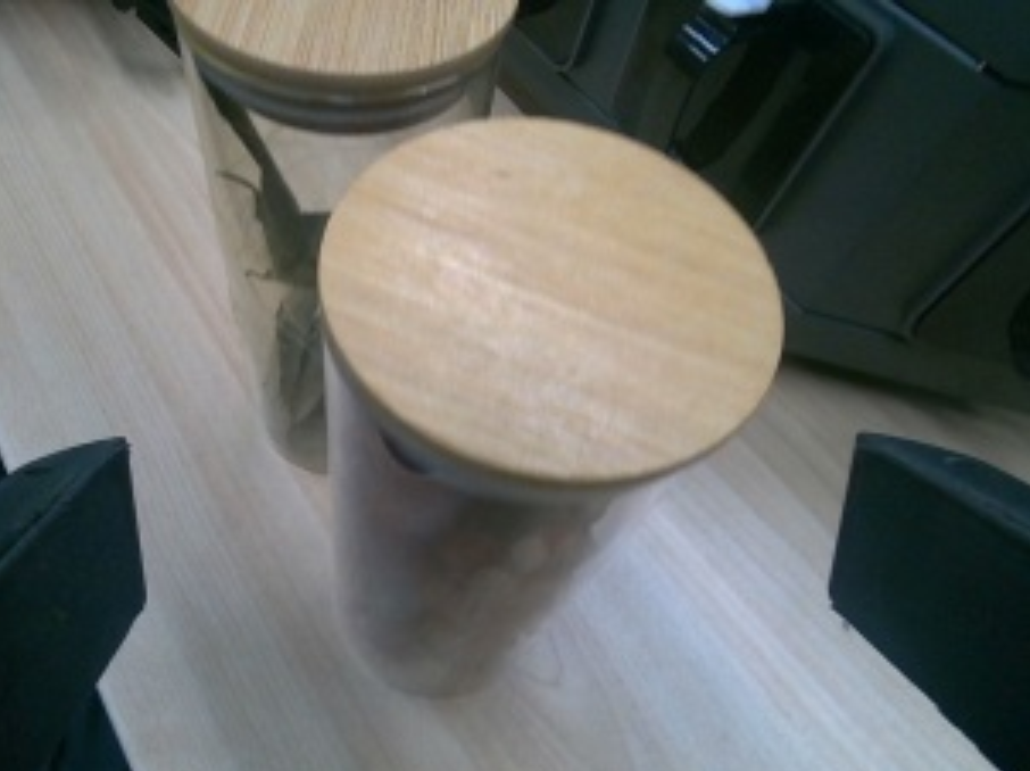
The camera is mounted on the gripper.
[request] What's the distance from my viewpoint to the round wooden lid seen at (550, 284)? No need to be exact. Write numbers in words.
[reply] one hundred five millimetres
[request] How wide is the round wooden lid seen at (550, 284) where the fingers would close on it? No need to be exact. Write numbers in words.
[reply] sixty-five millimetres
